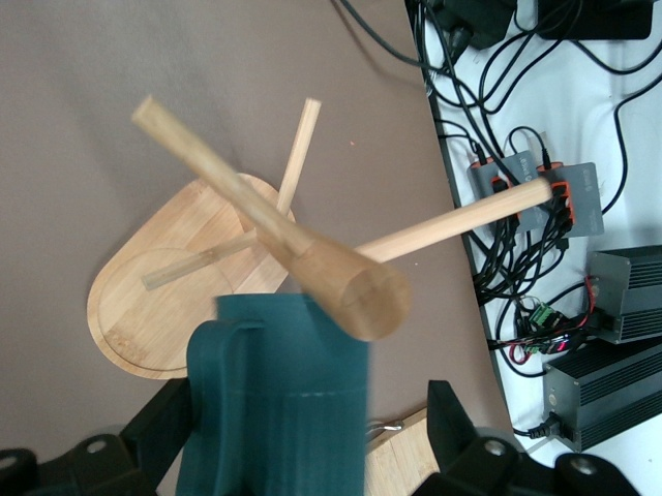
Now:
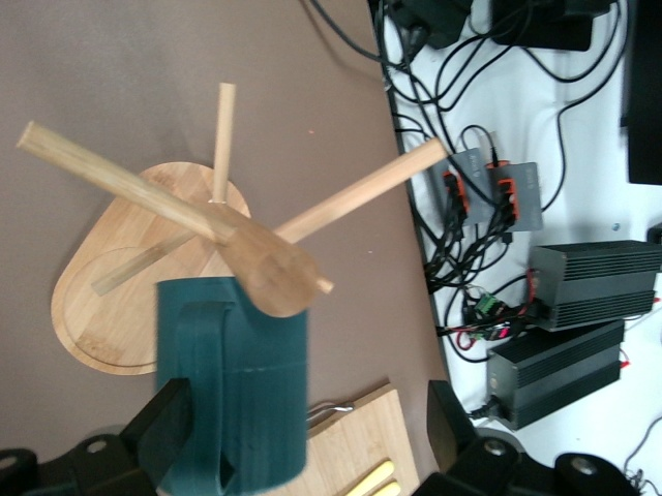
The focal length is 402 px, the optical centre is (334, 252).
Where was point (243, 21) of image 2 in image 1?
[281, 35]
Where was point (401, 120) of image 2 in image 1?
[445, 126]
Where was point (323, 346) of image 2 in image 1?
hidden
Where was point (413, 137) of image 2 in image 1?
[457, 143]
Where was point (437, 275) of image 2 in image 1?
[487, 286]
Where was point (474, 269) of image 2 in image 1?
[527, 278]
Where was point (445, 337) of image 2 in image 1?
[497, 351]
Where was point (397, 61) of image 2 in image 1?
[439, 65]
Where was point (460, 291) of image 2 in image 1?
[513, 302]
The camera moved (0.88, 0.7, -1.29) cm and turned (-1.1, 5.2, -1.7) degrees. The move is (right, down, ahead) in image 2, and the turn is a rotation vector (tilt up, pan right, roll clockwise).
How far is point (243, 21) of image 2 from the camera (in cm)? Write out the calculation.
Same point in image 1: (281, 35)
Lens distortion: small
With the camera's turn undone = (281, 35) rotated by (1.1, -5.2, 1.7) degrees = (249, 19)
Parallax in x = 249 - 243 = 6 px, too small to triangulate
Depth by eye ≈ 37.5 cm
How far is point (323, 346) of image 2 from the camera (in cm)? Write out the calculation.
Same point in image 1: hidden, so can't triangulate
Depth by eye ≈ 48.6 cm
